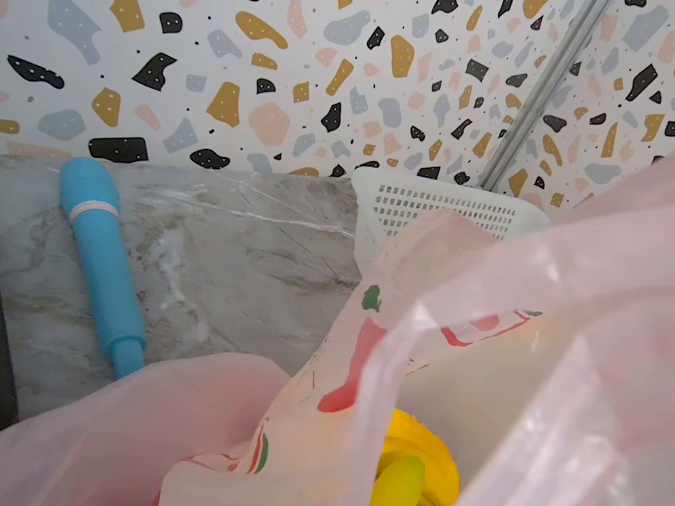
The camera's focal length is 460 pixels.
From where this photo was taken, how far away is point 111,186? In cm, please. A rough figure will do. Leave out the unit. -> 49
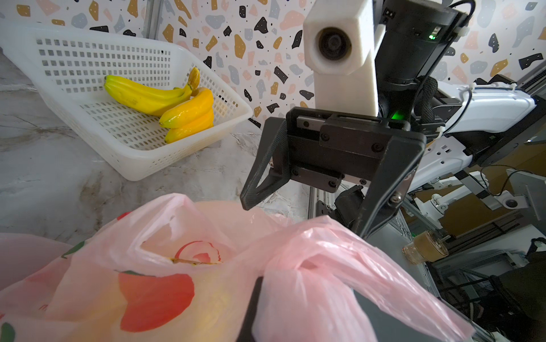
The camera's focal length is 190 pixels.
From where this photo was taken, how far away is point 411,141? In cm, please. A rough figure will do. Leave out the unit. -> 13
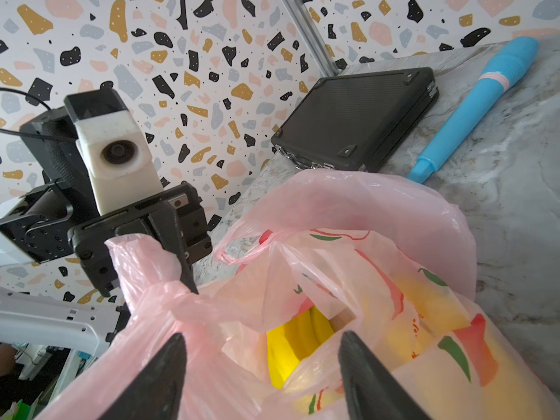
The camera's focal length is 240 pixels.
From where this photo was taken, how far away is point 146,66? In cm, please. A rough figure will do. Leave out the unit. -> 56
